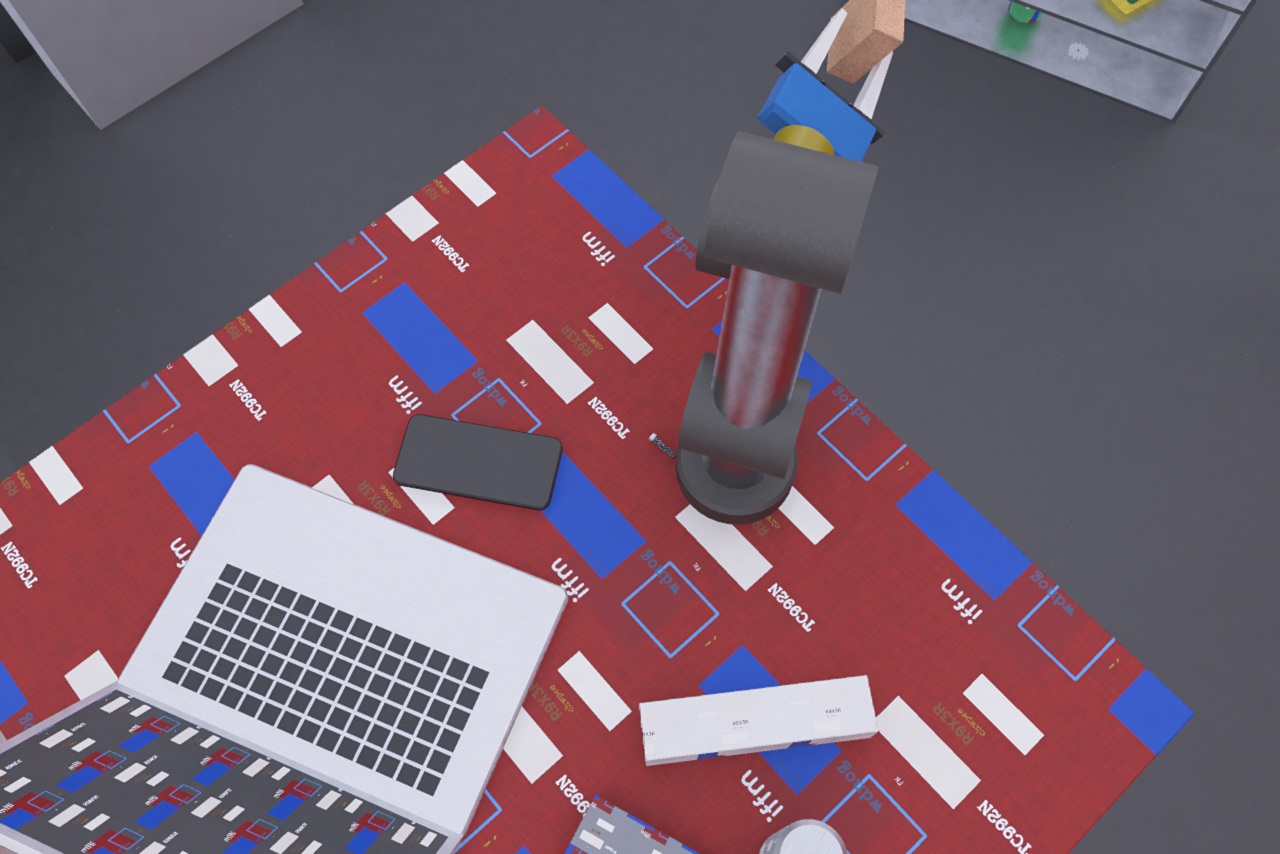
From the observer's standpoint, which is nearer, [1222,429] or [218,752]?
[218,752]

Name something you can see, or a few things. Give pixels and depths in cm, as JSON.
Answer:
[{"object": "box", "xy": [757, 720], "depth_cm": 90.8}, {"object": "laptop", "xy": [293, 694], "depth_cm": 94.7}]

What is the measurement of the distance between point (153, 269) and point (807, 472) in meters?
1.51

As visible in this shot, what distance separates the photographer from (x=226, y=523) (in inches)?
39.74

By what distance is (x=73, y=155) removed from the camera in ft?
7.08

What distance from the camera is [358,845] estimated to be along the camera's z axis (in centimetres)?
84.7

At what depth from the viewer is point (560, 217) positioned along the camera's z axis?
1.15 m

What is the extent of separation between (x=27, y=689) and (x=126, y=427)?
10.00 inches

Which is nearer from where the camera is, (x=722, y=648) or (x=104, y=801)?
(x=104, y=801)

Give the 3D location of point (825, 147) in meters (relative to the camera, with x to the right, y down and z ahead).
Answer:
(0.165, -0.249, 0.978)

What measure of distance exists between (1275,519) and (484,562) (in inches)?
57.93

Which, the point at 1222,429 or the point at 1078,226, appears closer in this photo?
the point at 1222,429

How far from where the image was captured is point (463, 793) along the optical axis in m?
0.91

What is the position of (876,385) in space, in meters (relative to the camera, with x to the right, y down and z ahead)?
(0.419, -0.074, 1.942)

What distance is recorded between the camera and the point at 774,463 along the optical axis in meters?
0.89

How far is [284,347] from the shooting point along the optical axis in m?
1.09

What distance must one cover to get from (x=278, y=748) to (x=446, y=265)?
49.5 cm

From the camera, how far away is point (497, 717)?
938 mm
